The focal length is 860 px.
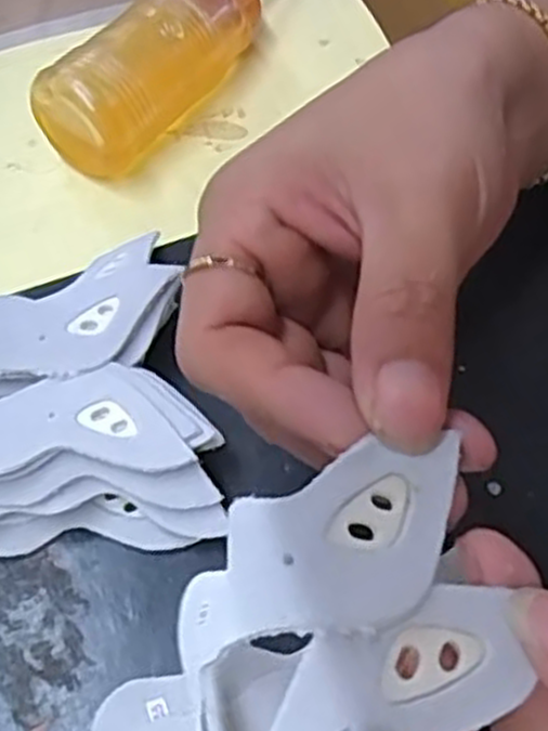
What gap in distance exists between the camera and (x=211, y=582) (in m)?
0.218

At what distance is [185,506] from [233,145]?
18.0cm

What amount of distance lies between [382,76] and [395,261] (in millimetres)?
59

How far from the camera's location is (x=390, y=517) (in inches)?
6.28

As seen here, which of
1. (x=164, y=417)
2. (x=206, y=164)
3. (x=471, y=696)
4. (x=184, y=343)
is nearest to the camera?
(x=471, y=696)

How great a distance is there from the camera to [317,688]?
0.146 meters

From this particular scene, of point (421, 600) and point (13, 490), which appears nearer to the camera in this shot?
point (421, 600)

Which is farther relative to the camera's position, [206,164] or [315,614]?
[206,164]

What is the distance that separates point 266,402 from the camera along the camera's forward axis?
0.559ft

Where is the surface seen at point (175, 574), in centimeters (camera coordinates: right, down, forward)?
(-3.0, 6.2, 26.9)

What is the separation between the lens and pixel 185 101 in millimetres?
359

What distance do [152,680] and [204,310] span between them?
12.2 centimetres

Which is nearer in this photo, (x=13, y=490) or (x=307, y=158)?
(x=307, y=158)

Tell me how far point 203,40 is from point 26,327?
16.7 cm

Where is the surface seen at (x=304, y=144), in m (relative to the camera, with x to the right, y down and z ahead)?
(0.007, -0.051, 0.192)

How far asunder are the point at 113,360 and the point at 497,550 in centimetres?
14.1

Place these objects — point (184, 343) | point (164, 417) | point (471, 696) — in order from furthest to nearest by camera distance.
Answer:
1. point (164, 417)
2. point (184, 343)
3. point (471, 696)

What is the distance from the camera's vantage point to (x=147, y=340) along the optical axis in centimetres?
27.5

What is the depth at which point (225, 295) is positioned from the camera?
0.183 meters

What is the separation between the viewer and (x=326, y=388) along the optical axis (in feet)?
0.562

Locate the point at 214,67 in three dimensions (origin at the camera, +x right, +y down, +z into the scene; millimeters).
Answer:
(-26, -132, 365)

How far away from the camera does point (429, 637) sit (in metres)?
0.152

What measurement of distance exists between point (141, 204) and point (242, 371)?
19.8 cm
